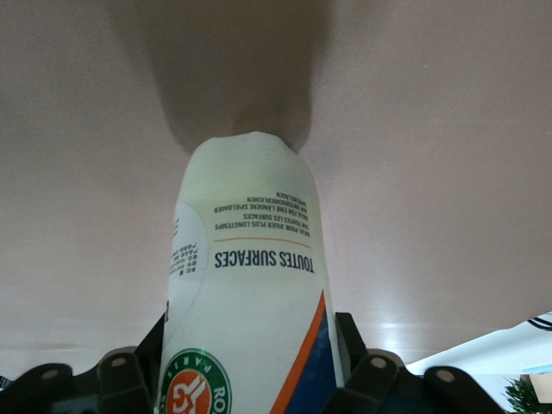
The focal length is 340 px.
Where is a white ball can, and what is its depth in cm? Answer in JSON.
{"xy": [250, 336], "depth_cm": 10.9}
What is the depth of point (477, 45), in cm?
14.3
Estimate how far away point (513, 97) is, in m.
0.167
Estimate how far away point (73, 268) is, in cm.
34.3
